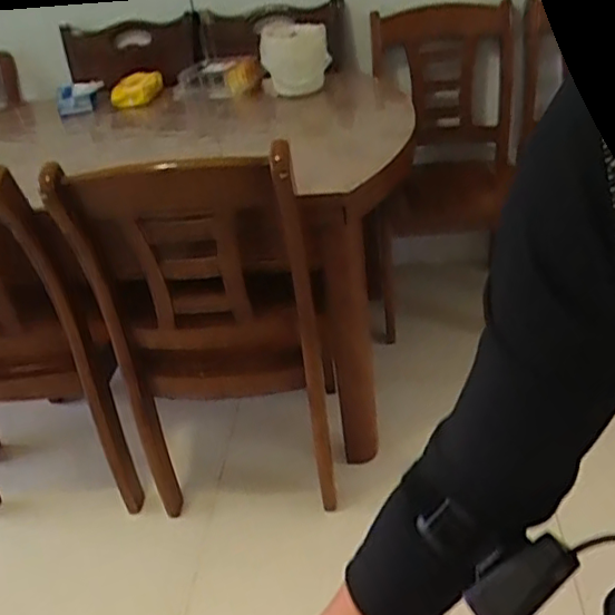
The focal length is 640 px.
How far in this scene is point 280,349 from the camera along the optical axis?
1226mm

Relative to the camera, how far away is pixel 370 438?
1.530 metres

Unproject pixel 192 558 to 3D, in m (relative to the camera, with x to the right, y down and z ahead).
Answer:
(-0.252, 0.550, 1.407)

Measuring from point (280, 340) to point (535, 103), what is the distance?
1.157m

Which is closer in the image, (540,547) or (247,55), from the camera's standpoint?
(540,547)

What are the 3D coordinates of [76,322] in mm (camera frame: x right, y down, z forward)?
(-440, 29, 1225)

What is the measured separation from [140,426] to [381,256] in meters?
0.784

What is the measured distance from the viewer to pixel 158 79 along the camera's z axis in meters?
1.553

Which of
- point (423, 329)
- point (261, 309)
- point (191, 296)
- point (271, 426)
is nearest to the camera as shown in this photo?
point (191, 296)

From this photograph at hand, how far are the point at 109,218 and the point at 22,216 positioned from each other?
0.199m

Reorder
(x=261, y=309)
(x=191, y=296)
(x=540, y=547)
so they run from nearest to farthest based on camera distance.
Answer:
(x=540, y=547) → (x=191, y=296) → (x=261, y=309)

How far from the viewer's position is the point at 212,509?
1483 mm

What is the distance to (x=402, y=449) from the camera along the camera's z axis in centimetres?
155.6

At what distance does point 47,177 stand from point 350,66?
1011 millimetres

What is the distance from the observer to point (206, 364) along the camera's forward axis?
1210 mm

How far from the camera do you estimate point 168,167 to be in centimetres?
94.1

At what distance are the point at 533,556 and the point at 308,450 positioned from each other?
1218mm

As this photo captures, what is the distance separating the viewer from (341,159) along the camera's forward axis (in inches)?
64.79

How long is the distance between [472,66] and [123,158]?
979mm

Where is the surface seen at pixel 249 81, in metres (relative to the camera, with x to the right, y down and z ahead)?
(-0.140, -0.542, 1.544)

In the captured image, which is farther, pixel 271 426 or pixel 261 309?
pixel 271 426

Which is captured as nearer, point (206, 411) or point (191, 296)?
point (191, 296)

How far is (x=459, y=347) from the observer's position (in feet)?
5.964
